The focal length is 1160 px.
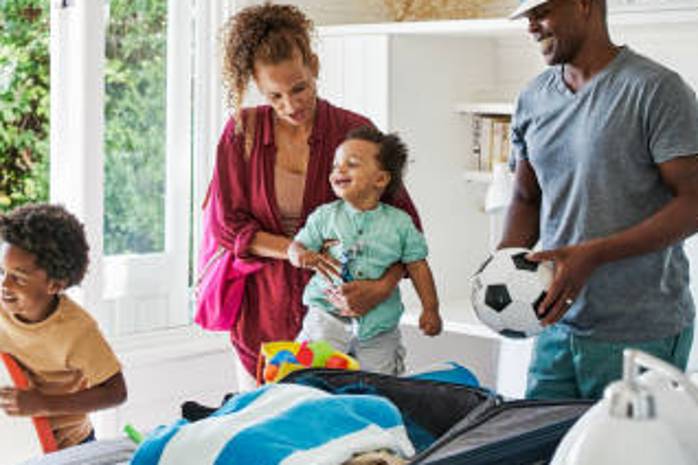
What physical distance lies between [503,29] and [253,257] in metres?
1.70

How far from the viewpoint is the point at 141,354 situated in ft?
14.6

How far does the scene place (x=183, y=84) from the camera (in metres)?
4.59

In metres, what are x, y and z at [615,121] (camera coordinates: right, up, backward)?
(0.57, 0.24, -2.59)

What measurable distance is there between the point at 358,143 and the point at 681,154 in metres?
0.89

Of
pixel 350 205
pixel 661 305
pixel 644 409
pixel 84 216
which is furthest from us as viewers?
pixel 84 216

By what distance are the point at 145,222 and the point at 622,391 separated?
3511 mm

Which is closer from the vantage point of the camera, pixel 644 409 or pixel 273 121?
pixel 644 409

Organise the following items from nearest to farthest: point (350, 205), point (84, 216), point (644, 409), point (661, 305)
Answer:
point (644, 409), point (661, 305), point (350, 205), point (84, 216)

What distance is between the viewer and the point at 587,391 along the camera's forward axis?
268 cm

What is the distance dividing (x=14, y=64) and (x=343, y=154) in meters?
4.37

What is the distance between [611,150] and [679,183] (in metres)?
0.16

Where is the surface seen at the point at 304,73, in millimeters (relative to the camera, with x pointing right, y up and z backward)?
(-122, 433, -3157)

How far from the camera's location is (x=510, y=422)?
2.05 m

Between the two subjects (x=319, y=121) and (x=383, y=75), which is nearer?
(x=319, y=121)

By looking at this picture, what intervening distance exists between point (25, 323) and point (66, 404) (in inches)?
9.9

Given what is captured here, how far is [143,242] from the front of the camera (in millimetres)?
4539

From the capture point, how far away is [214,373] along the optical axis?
4.74 m

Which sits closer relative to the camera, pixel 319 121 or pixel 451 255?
pixel 319 121

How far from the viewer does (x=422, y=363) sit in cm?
484

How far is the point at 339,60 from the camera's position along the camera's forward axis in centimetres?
474

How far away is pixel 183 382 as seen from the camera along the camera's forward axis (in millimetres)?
4617

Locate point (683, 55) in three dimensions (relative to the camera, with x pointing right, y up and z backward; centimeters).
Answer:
(122, 65, -440)
